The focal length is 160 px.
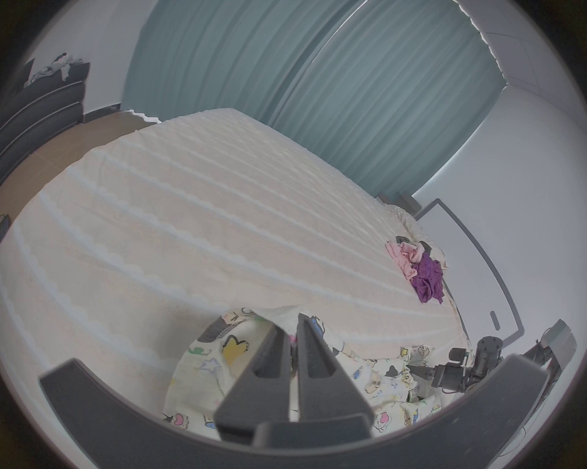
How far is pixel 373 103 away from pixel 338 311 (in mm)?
1555

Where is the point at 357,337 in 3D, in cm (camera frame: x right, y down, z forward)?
(11.9, 18.9, 24.6)

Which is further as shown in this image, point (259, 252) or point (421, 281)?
point (421, 281)

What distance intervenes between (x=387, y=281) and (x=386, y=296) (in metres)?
0.074

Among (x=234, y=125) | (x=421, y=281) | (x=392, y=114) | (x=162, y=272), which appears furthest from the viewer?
(x=392, y=114)

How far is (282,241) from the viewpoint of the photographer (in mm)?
303

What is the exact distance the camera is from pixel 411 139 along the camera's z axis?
1.167m

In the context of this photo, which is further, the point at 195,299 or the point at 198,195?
the point at 198,195

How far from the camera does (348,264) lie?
379 millimetres

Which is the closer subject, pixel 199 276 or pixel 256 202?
pixel 199 276

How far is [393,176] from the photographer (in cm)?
149.2

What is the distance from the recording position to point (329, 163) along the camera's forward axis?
1.406 metres

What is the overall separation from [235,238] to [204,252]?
58 mm

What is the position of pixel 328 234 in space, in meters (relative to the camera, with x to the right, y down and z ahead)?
(0.095, -0.001, 0.415)

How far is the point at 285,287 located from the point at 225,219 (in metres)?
0.153

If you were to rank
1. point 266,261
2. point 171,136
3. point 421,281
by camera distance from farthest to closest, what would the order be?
point 421,281 → point 171,136 → point 266,261

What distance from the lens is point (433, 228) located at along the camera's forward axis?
1243mm

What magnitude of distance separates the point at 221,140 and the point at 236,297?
0.500 m

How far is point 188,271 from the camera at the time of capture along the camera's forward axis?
0.174m

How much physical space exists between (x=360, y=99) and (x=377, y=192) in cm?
99.9

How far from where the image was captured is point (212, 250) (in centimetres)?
21.3

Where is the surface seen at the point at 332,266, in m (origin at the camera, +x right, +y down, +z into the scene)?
(0.088, 0.069, 0.339)

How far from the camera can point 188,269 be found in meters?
0.176
